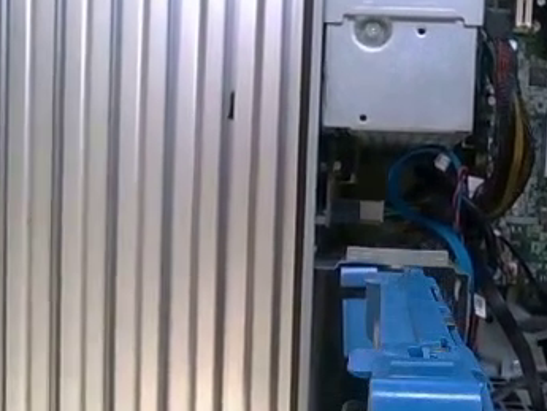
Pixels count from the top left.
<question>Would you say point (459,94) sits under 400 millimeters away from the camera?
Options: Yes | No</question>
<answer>Yes</answer>
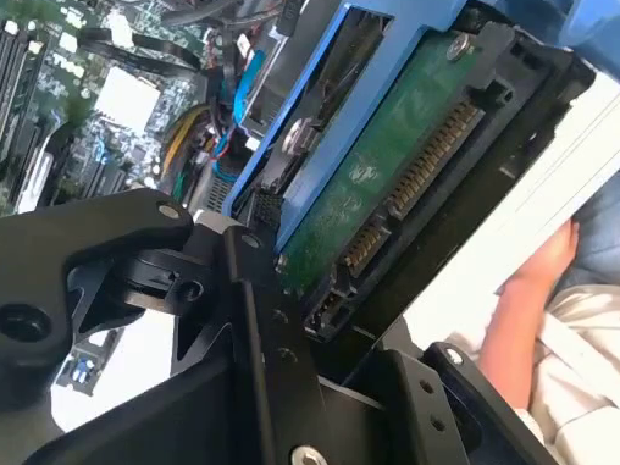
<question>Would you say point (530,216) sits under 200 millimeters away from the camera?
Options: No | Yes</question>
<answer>No</answer>
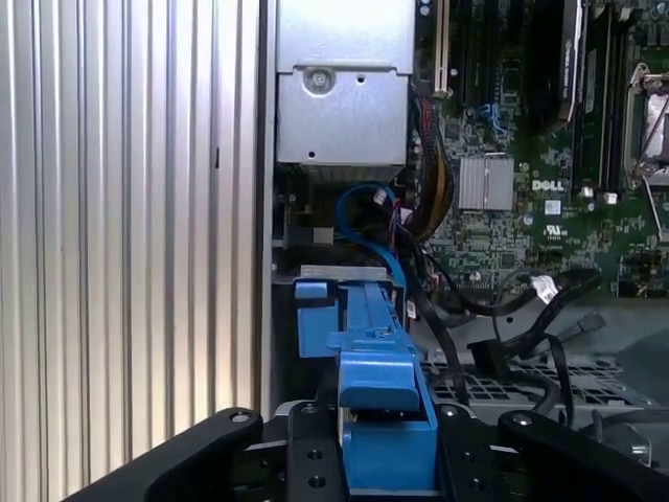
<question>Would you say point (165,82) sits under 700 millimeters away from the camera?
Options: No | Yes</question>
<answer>Yes</answer>
